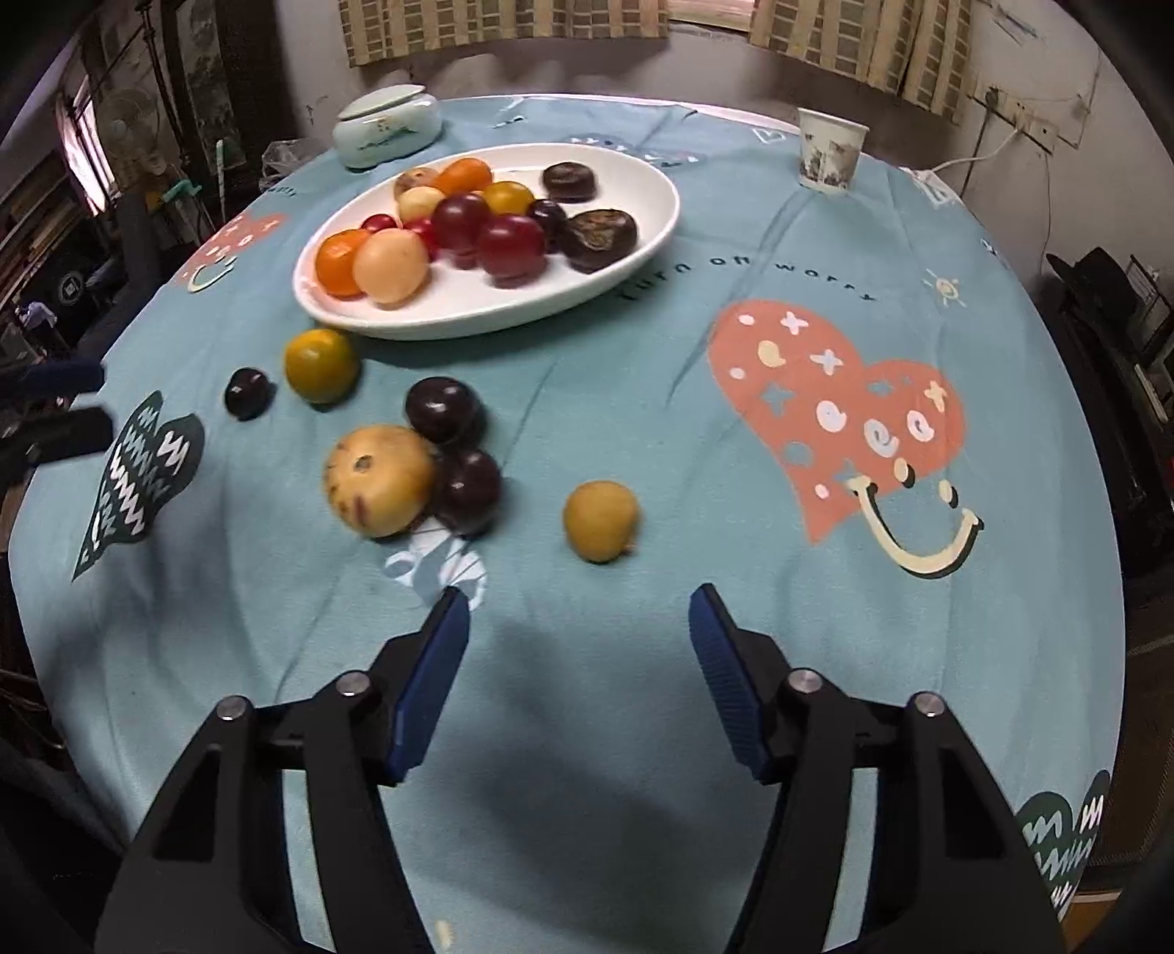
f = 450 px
> Starting from the centre of the picture, which direction leads away from the speckled tan fruit near 380,481, left or right?
right
> With a horizontal ruler's zero at the left edge of the photo, which has the larger reading, the small yellow fruit near 600,521 or the speckled tan fruit near 380,481?
the small yellow fruit
